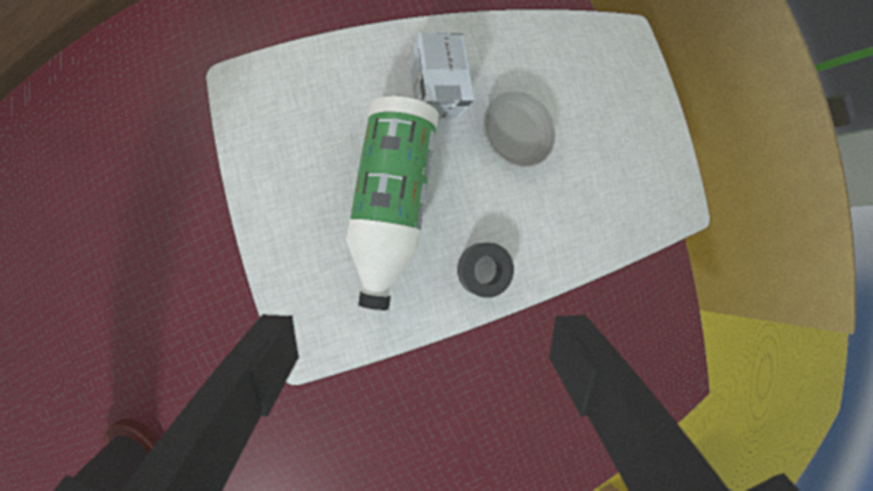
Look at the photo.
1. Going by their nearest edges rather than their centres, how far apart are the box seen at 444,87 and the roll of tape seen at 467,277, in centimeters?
14.1 centimetres
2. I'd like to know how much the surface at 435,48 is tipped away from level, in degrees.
0°
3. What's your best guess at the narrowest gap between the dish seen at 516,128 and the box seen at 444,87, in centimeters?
2.2 centimetres
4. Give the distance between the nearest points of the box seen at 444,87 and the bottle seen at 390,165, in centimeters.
0.6 centimetres
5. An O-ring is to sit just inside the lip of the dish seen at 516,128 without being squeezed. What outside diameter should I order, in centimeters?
8.6 centimetres
